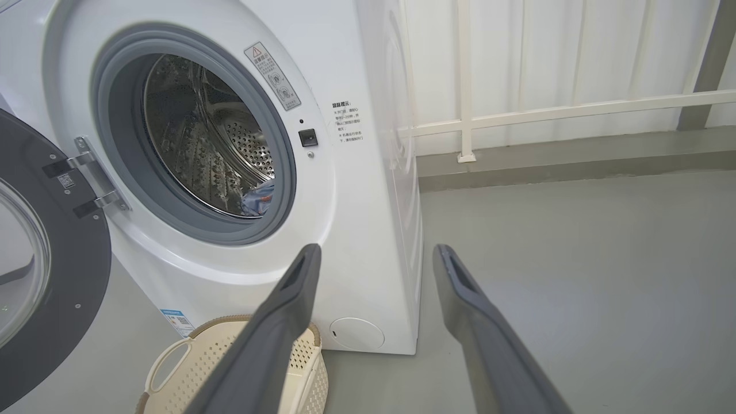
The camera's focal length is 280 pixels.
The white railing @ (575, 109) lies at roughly 930 millimetres from the camera.
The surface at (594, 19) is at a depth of 827 millimetres.
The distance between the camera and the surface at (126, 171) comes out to 428 millimetres.
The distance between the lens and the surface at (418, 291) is 578 millimetres.
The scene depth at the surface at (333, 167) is 360 millimetres.
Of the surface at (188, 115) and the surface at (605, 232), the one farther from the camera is the surface at (605, 232).
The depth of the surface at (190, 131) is 611 millimetres.
